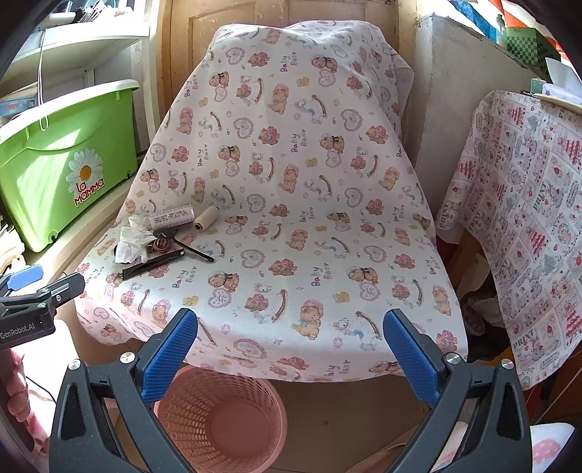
**Depth check: which is nearer the camera, pixel (225, 352) or pixel (434, 114)?**
pixel (225, 352)

**Report the depth value at pixel (478, 214). Say it as you would aloud.**
thirty-nine centimetres

**Report the depth value at pixel (158, 250). Say it as you would aloud.**
twenty-eight centimetres

**Which is nearer in depth, pixel (376, 232) or pixel (121, 134)?**
pixel (376, 232)

**Length of the straight line joining pixel (121, 134) and pixel (225, 352)? Say it as you would aloud.**
fifty-seven centimetres

